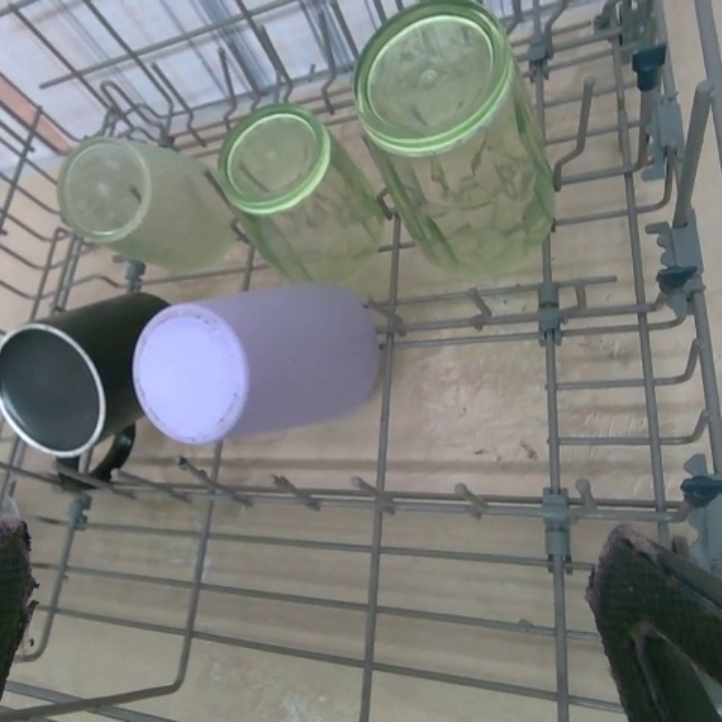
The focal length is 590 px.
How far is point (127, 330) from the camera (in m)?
0.352
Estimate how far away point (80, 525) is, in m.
0.402
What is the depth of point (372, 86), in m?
0.235
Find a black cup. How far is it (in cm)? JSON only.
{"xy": [60, 367], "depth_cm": 33.2}
